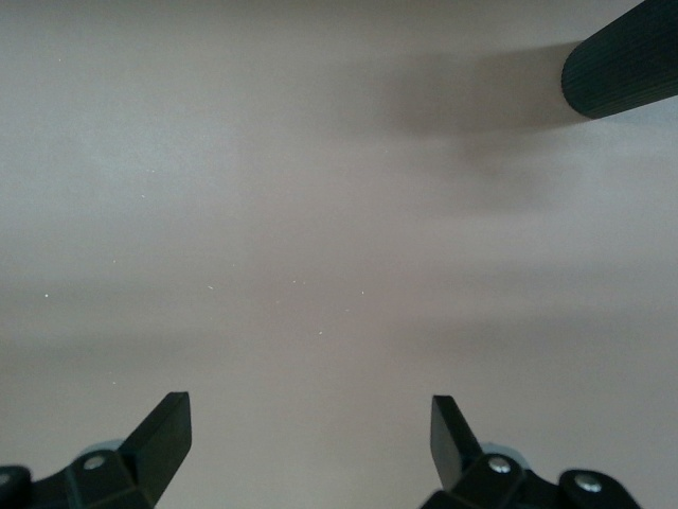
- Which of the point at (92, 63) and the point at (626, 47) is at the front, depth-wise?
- the point at (626, 47)
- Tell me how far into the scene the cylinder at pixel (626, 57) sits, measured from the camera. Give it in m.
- 0.369 m
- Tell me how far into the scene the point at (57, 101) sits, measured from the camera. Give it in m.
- 0.505 m
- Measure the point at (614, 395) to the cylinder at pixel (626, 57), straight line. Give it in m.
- 0.435 m
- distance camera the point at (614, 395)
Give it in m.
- 0.561 m
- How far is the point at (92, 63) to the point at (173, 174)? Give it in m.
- 0.163 m
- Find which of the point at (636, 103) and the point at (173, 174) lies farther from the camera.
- the point at (173, 174)
